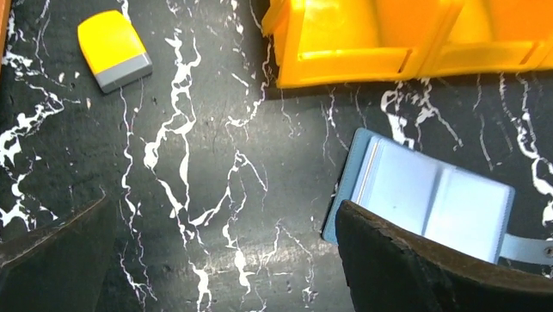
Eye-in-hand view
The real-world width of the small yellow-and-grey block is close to 4.2 cm.
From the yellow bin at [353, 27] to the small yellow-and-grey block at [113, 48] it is 20.9 cm.
